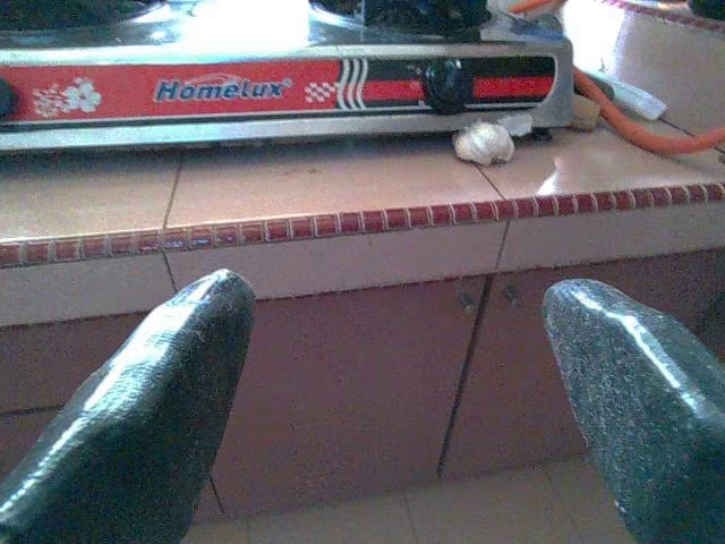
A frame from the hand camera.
Q: Can you tell if the spot at 419,221 is more than 20in away from the camera?
(A) No
(B) Yes
A: A
Q: Depth check: which is nearer the camera, the spot at 685,44 or the spot at 598,206?
(A) the spot at 598,206
(B) the spot at 685,44
A: A
Q: Please tell me the depth of the spot at 531,115 as seen from the camera.
(A) 10.1in
(B) 18.2in
(C) 59.1in
(D) 32.8in
A: B
Q: Determine whether the spot at 632,91 is positioned at a distance of less than 30in from the camera.
(A) No
(B) Yes
A: B
Q: From where this photo was taken, how far away is the spot at 438,209?
(A) 7.4in
(B) 3.6in
(C) 14.9in
(D) 30.4in
A: C
